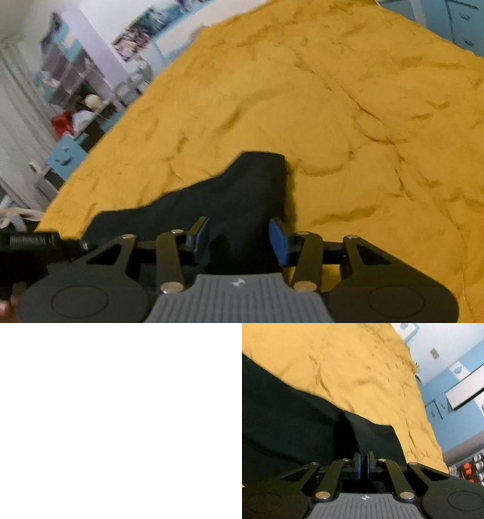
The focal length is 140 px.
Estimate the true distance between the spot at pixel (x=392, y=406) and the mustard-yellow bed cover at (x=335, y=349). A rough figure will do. Around 11 inches
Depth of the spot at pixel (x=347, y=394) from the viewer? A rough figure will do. Around 14 inches
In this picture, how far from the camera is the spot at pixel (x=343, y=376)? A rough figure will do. Around 15 inches
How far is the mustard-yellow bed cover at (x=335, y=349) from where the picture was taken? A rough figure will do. Around 18 inches
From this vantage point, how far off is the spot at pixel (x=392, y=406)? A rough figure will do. Around 19 inches
